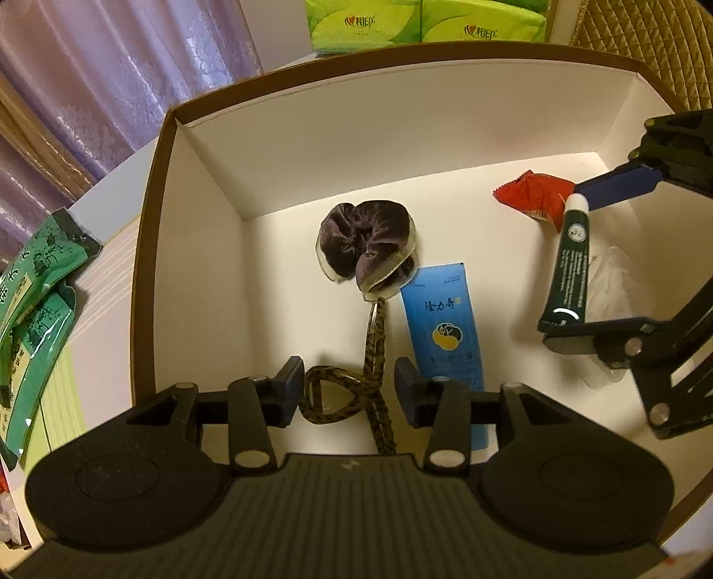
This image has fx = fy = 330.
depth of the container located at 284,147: 18.8 cm
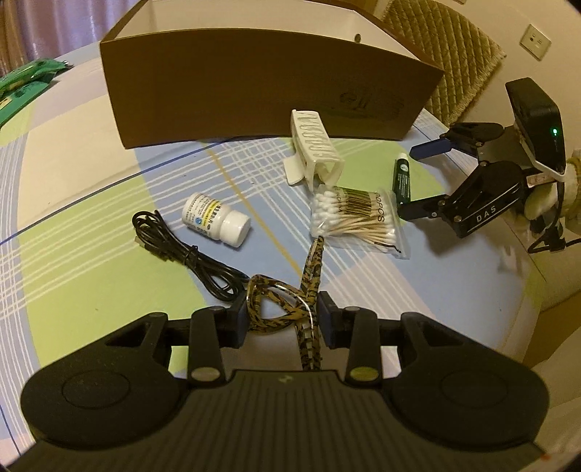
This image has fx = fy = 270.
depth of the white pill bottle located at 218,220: 18.1 cm
